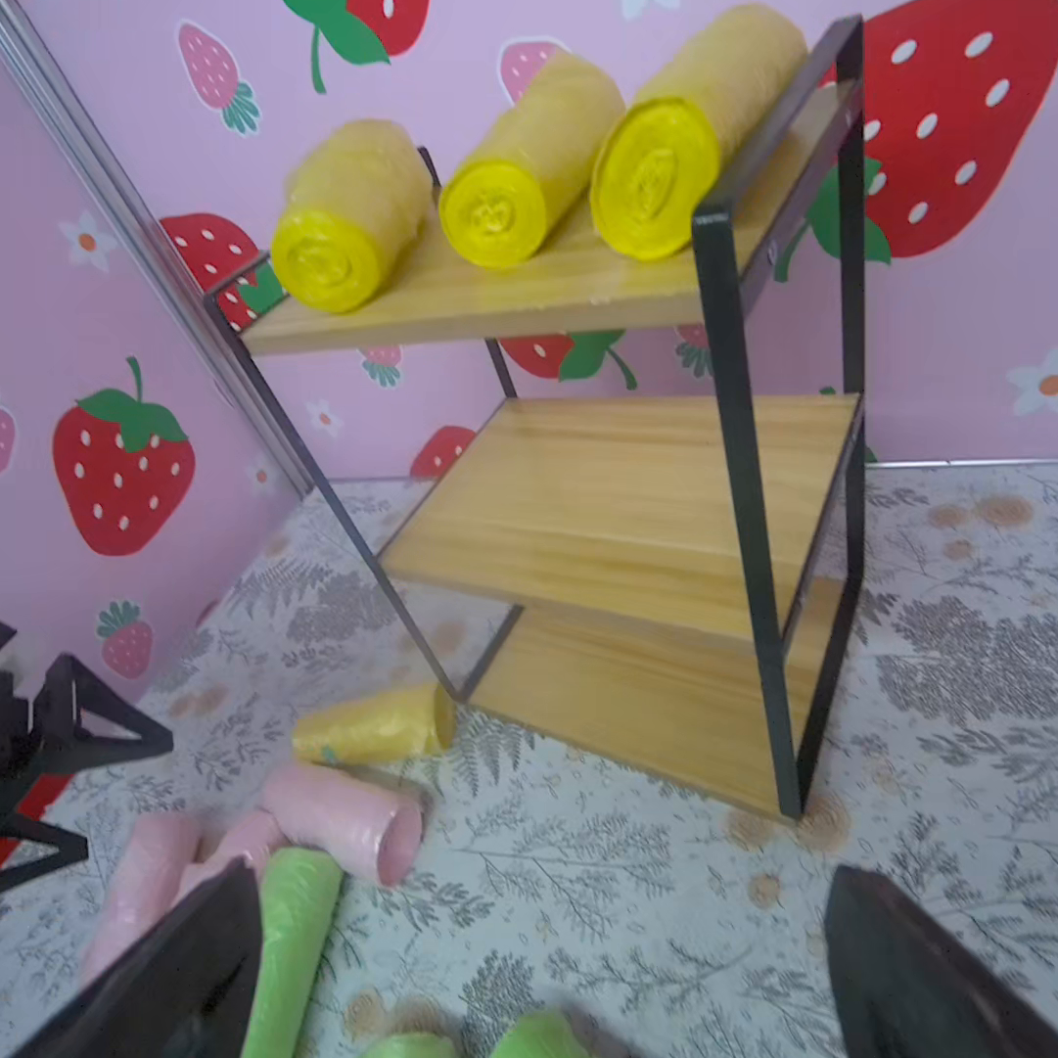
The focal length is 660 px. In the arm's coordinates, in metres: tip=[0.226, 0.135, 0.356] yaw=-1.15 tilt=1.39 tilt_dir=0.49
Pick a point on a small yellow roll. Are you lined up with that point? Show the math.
Small yellow roll: pixel (701, 104)
Going straight down, the gripper lands: below the image
Error right in the image ≈ 0.074 m
Error up in the image ≈ 0.205 m
Image right, in the arm's axes = (cos(yaw), sin(yaw)) = (cos(-1.15), sin(-1.15)) = (0.408, -0.913)
Image up, in the arm's axes = (-sin(yaw), cos(yaw)) = (0.913, 0.408)
Move = error right × image right + error up × image up = 0.074 × (0.408, -0.913) + 0.205 × (0.913, 0.408) = (0.217, 0.016) m
Target = tip + move = (0.226, 0.135) + (0.217, 0.016) = (0.443, 0.151) m
Distance to move = √(0.217² + 0.016²) = 0.218 m
Lined up (within 0.02 m)? 0.218 ≥ 0.02, so no
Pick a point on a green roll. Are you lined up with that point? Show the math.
Green roll: pixel (303, 875)
Going straight down, the gripper lands: below the image
Error right in the image ≈ -0.285 m
Error up in the image ≈ 0.193 m
Image right, in the arm's axes = (cos(yaw), sin(yaw)) = (cos(-1.15), sin(-1.15)) = (0.408, -0.913)
Image up, in the arm's axes = (-sin(yaw), cos(yaw)) = (0.913, 0.408)
Move = error right × image right + error up × image up = -0.285 × (0.408, -0.913) + 0.193 × (0.913, 0.408) = (0.060, 0.339) m
Target = tip + move = (0.226, 0.135) + (0.060, 0.339) = (0.286, 0.474) m
Distance to move = √(0.060² + 0.339²) = 0.344 m
Lined up (within 0.02 m)? 0.344 ≥ 0.02, so no
